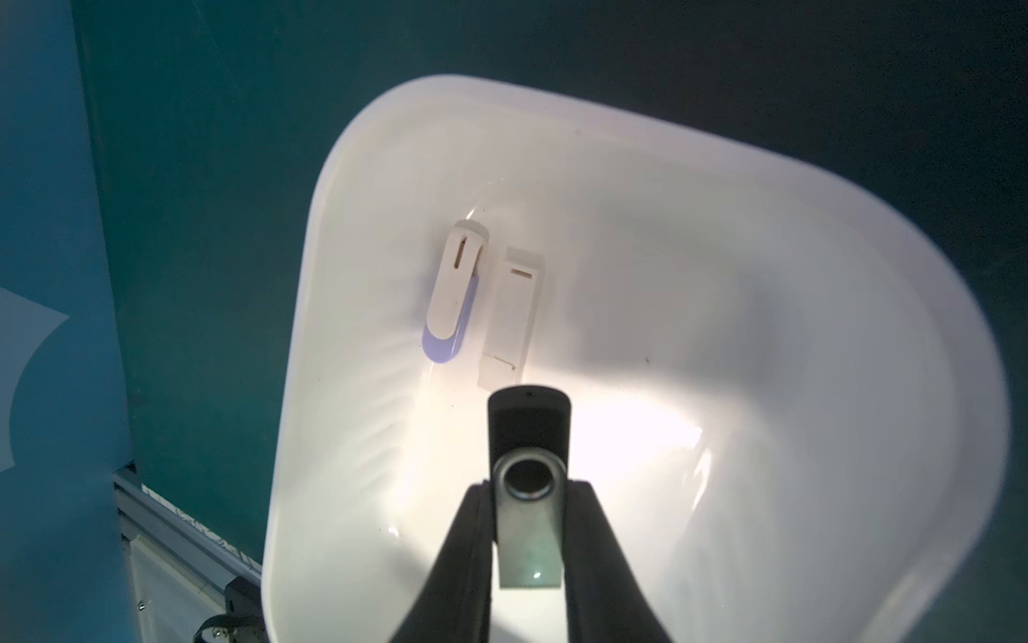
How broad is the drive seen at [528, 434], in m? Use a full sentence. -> A gripper closing on the drive seen at [528, 434] needs an opening of about 0.017 meters.
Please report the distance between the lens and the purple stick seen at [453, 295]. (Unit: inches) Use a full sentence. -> The depth of the purple stick seen at [453, 295] is 6.2 inches.
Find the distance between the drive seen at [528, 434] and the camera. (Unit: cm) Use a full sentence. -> Measured from the camera, the drive seen at [528, 434] is 8.4 centimeters away.
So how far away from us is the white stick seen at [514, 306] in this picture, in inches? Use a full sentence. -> The distance from the camera to the white stick seen at [514, 306] is 6.1 inches.
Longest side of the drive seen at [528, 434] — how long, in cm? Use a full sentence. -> In the real world, the longest dimension of the drive seen at [528, 434] is about 4.5 centimeters.
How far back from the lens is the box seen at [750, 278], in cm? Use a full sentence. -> The distance between the lens and the box seen at [750, 278] is 12.2 centimeters.
